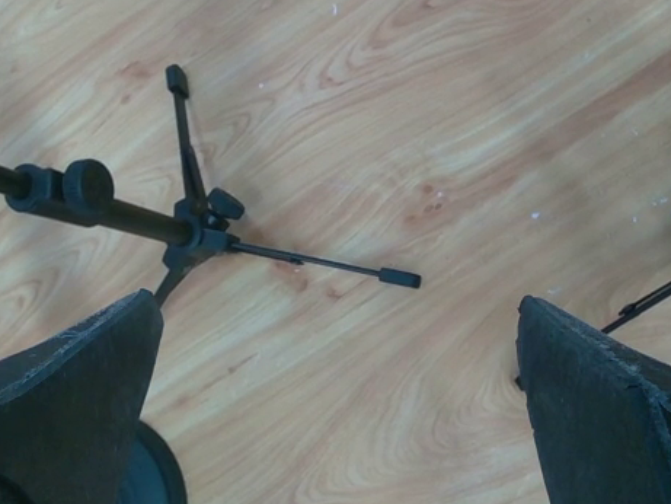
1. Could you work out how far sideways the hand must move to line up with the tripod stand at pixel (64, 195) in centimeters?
10.2 cm left
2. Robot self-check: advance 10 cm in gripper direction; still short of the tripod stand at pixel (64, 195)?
Nope
